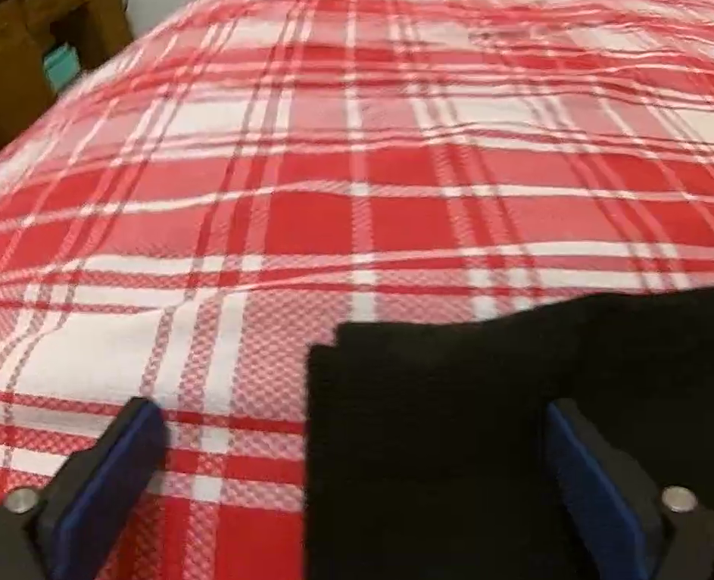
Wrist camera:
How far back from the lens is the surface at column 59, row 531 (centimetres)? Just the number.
5.9
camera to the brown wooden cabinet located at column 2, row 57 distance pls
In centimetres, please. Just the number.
103.5
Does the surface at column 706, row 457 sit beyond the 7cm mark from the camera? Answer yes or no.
Yes
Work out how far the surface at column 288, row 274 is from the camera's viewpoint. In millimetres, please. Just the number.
154
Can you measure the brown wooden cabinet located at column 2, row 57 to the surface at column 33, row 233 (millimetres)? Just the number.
1505
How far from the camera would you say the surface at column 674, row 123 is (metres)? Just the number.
0.234
